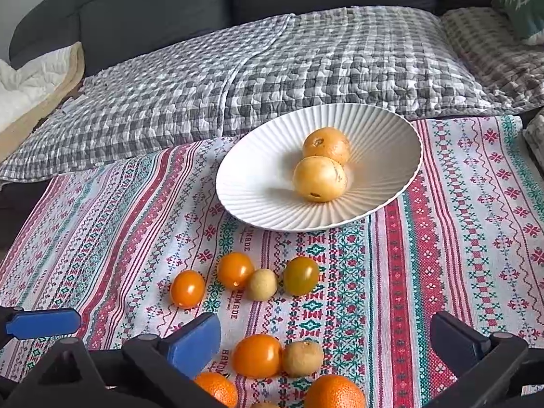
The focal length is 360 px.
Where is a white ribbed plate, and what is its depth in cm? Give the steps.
Pixel: (254, 181)
Edge pixels: (217, 192), (420, 143)
Span in the image = √((420 − 217)² + (192 − 143)²) = 209 px
Physical span ≈ 20.7 cm
Distance = focal length × physical span / span in the image = 360 × 20.7 / 209 = 35.7 cm
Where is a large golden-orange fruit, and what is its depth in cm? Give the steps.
Pixel: (326, 141)
Edge pixels: (305, 139), (350, 148)
Span in the image = √((350 − 305)² + (148 − 139)²) = 46 px
Physical span ≈ 4.8 cm
Distance = focal length × physical span / span in the image = 360 × 4.8 / 46 = 37.6 cm
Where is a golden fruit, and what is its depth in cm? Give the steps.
Pixel: (318, 176)
Edge pixels: (293, 179), (346, 179)
Span in the image = 346 − 293 = 53 px
Physical span ≈ 5.0 cm
Distance = focal length × physical span / span in the image = 360 × 5.0 / 53 = 34.0 cm
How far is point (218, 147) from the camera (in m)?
0.454
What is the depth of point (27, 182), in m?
0.602
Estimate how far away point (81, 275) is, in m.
0.352
